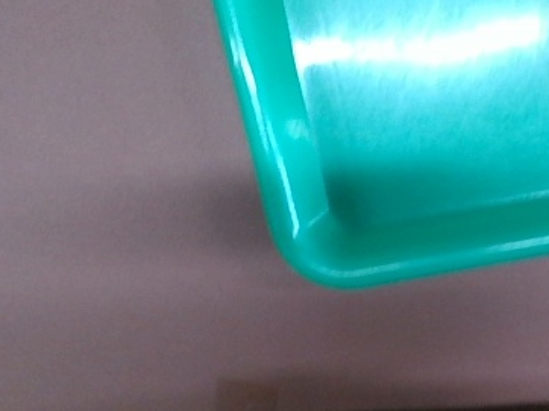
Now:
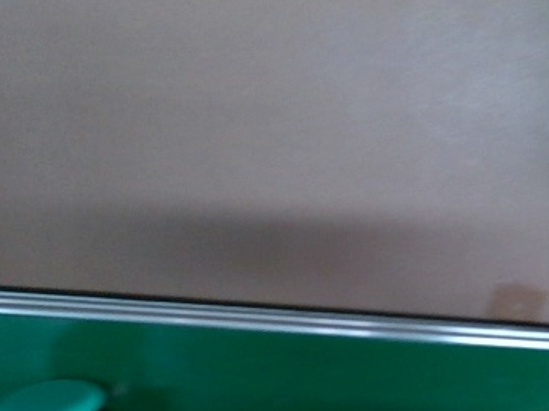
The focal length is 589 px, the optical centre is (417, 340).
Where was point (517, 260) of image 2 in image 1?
[233, 355]
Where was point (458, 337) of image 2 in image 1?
out of view
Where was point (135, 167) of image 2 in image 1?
out of view
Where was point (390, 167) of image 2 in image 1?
[61, 277]
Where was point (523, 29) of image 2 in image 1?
[160, 104]
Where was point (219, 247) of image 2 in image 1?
out of view
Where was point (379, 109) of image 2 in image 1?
[29, 217]
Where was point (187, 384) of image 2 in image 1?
out of view
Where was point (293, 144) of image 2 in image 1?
out of view
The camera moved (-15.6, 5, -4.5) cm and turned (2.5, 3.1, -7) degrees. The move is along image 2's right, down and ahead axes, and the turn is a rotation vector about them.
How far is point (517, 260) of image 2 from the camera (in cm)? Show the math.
Same point in image 1: (233, 355)
Lens distortion: small
Without the rotation = (233, 355) rotated by (-2.5, -3.1, 7) degrees = (195, 356)
Parallax in x = 195 - 517 = -322 px
Pixels from centre = 195 - 417 = -222 px
Depth = (focal length * move right - pixels from centre * move ahead) / parallax = (589 * (-15.6) - (-222) * (-4.5)) / (-322) = (-9188.4 - 999) / (-322) = -10187.4 / (-322) = 31.6 cm
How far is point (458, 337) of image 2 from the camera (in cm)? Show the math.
Same point in image 1: out of view, so can't triangulate
Depth: about 25.6 cm
